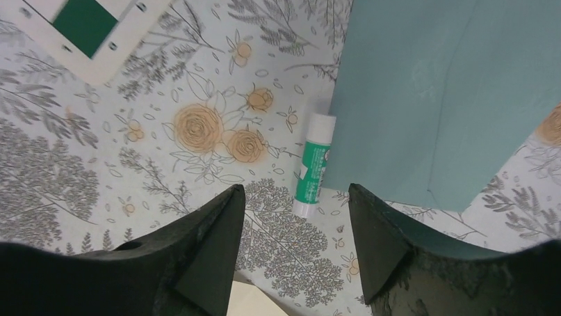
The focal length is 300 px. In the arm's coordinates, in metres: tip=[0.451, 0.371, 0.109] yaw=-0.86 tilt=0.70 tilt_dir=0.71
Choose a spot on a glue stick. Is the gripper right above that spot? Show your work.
Glue stick: at (322, 122)
Spot straight below the gripper: (297, 155)
Offset right in the picture: about 0.018 m
Offset up in the picture: about 0.028 m
Picture right, in the arm's axes = (cos(yaw), sin(yaw)) = (cos(-0.86), sin(-0.86)) = (0.652, -0.758)
Picture up, in the arm's axes = (-sin(yaw), cos(yaw)) = (0.758, 0.652)
Move = offset right * picture right + offset up * picture up = 0.018 * (0.652, -0.758) + 0.028 * (0.758, 0.652) = (0.033, 0.005) m
Target = tip + move = (0.451, 0.371) + (0.033, 0.005) = (0.484, 0.376) m
Length of the move = sqrt(0.033^2 + 0.005^2) = 0.033 m
Lined up (within 0.02 m)? 0.033 >= 0.02, so no
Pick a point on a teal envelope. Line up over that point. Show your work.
Teal envelope: at (451, 83)
Spot straight below the gripper: (297, 155)
Offset right in the picture: about 0.120 m
Offset up in the picture: about 0.056 m
Picture right, in the arm's axes = (cos(yaw), sin(yaw)) = (cos(-0.86), sin(-0.86)) = (0.652, -0.758)
Picture up, in the arm's axes = (-sin(yaw), cos(yaw)) = (0.758, 0.652)
Move = offset right * picture right + offset up * picture up = 0.120 * (0.652, -0.758) + 0.056 * (0.758, 0.652) = (0.121, -0.054) m
Target = tip + move = (0.451, 0.371) + (0.121, -0.054) = (0.572, 0.317) m
Length of the move = sqrt(0.121^2 + (-0.054)^2) = 0.133 m
Lined up before the move (within 0.02 m)? 0.133 >= 0.02, so no
